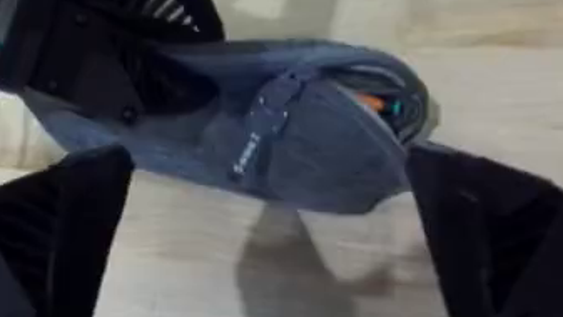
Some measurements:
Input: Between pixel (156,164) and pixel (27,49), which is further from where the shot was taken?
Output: Pixel (156,164)
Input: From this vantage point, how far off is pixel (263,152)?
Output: 301 millimetres
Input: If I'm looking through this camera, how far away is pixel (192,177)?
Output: 344 millimetres
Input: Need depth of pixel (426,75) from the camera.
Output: 350 millimetres
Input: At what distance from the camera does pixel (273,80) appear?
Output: 286 millimetres
